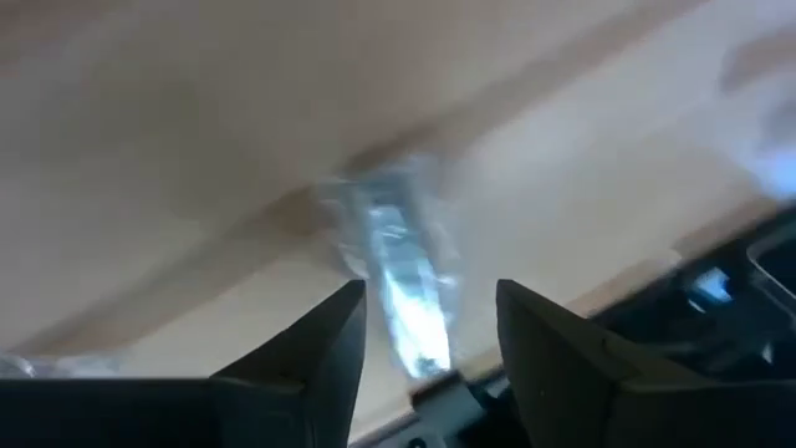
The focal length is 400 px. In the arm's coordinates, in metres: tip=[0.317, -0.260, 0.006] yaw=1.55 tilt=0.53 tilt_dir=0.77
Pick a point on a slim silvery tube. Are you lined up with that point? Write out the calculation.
Slim silvery tube: at (397, 269)
Where the gripper would land: (415, 262)
Offset right in the picture ~ -0.006 m
Offset up in the picture ~ -0.001 m
Picture right, in the arm's axes = (cos(yaw), sin(yaw)) = (cos(1.55), sin(1.55)) = (0.021, 1.000)
Picture up, in the arm's axes = (-sin(yaw), cos(yaw)) = (-1.000, 0.021)
Move = offset right * picture right + offset up * picture up = -0.006 * (0.021, 1.000) + (-0.001) * (-1.000, 0.021) = (0.001, -0.006) m
Goal = tip + move = (0.317, -0.260) + (0.001, -0.006) = (0.318, -0.266) m
Length of the move = sqrt(0.001**2 + (-0.006)**2) = 0.006 m
Lined up (within 0.02 m)? 0.006 < 0.02, so yes
